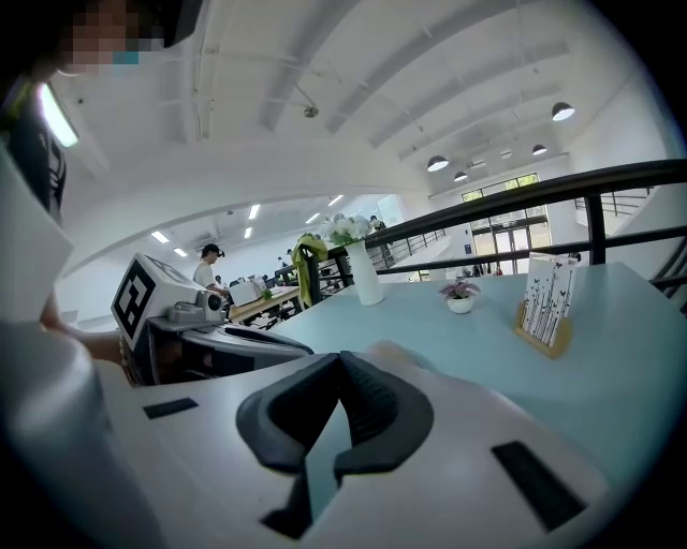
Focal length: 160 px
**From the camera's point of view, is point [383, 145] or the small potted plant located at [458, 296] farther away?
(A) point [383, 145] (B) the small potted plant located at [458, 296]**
A

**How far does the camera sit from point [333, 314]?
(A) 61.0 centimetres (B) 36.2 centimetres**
A

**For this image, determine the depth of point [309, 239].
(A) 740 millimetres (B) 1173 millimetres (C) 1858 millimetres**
B

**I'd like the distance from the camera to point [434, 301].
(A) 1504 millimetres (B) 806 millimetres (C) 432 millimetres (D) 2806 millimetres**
C

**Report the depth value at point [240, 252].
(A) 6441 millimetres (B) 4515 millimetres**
B

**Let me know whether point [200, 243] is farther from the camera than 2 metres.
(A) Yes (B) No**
A

